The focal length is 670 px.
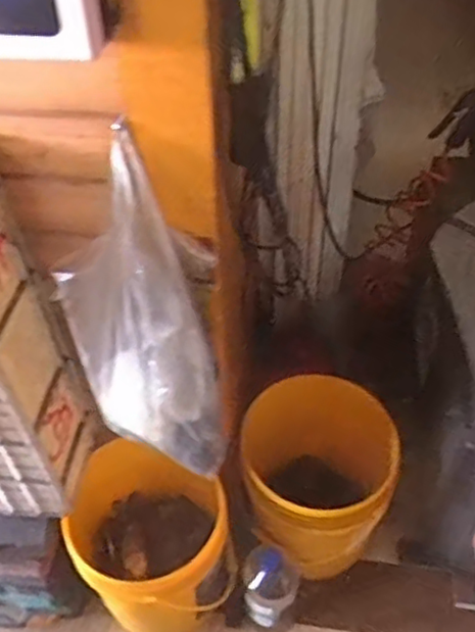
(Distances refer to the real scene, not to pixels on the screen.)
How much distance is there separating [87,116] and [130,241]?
0.150 meters

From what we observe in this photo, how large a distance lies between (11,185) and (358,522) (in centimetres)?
81.5

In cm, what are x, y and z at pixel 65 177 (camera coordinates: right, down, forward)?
(-21.8, -17.7, 83.0)

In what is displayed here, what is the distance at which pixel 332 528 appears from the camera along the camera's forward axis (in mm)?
1212

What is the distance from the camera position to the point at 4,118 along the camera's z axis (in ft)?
2.519

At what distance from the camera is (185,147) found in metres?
0.778

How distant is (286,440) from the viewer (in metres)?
1.509

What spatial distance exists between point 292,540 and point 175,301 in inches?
25.26

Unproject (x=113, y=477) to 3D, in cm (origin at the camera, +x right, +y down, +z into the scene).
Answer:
(-24.9, 32.0, 135.0)

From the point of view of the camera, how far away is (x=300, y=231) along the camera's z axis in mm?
1332

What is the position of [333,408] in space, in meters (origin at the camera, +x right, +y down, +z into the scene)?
(0.191, 0.185, 1.393)

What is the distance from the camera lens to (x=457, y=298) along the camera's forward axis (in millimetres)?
1005

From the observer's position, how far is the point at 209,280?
877mm

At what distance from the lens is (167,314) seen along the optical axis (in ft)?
2.582

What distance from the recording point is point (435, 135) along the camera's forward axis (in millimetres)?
1437

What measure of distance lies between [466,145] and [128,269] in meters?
0.942

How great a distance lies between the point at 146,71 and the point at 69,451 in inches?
26.20
